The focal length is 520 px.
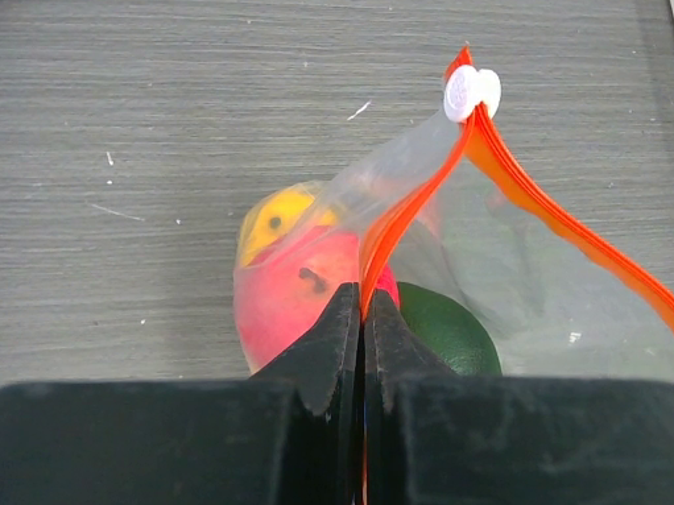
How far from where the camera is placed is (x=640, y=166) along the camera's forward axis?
417 millimetres

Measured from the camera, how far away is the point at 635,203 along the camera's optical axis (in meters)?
0.411

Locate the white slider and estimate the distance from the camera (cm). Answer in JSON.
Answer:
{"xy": [472, 91], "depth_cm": 13.3}

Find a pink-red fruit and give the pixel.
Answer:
(296,302)

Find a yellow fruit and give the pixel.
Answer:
(281, 212)

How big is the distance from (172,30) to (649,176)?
40.4 centimetres

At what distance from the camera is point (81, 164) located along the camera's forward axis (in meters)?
0.373

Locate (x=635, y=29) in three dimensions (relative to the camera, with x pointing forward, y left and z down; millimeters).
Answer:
(438, -267, -199)

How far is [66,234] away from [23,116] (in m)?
0.092

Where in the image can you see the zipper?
(578, 236)

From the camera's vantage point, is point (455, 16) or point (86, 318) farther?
point (455, 16)

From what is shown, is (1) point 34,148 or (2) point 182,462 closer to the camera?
(2) point 182,462

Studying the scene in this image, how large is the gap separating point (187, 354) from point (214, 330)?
0.023m

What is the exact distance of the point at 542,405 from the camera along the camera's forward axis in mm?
33

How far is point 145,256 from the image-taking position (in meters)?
0.367

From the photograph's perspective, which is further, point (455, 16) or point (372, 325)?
point (455, 16)

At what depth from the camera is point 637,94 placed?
1.405 ft

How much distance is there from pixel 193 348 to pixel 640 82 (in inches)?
16.83

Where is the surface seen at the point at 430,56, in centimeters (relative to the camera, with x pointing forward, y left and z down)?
(41.4, -7.7, -16.1)

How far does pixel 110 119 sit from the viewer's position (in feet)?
1.248

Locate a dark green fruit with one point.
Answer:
(453, 328)

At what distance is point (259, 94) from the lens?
39.5cm
